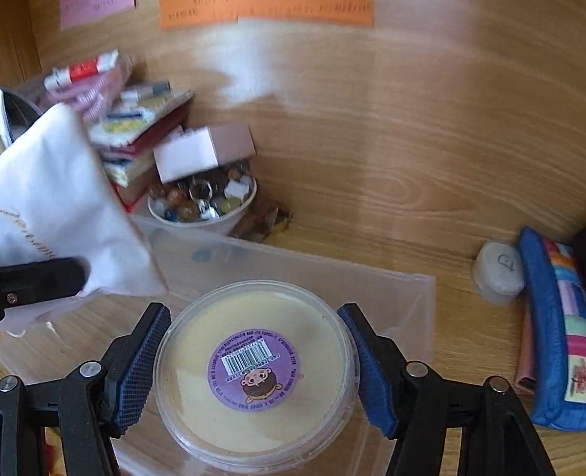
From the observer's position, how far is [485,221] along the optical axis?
0.893 feet

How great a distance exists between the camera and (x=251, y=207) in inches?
11.74

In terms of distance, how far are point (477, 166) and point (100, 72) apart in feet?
1.24

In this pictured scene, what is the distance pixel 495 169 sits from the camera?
0.24 meters

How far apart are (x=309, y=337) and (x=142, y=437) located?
0.17 m

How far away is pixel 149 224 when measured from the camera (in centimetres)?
21.6

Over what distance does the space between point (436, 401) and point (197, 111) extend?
32.5 cm

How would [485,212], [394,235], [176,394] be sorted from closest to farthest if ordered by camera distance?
1. [176,394]
2. [485,212]
3. [394,235]

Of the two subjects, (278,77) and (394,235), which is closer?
(278,77)

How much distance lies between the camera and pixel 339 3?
191mm

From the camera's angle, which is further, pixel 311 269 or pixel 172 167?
pixel 172 167

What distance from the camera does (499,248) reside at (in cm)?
26.8

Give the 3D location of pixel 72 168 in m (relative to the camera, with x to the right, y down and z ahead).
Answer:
(-0.079, -0.026, 0.087)

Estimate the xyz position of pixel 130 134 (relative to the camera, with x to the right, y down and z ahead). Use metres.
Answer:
(-0.134, -0.088, 0.218)

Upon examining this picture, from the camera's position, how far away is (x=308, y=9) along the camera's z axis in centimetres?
20.1

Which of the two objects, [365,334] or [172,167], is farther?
[172,167]

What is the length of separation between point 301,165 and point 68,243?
239 millimetres

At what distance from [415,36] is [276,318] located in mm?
235

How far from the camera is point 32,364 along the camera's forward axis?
0.18 meters

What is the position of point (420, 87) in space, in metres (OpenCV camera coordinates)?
(0.112, -0.125, 0.219)

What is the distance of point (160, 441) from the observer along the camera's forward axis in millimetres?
161

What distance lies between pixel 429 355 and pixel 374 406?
8.7 cm

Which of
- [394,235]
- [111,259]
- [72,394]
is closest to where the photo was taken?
[72,394]
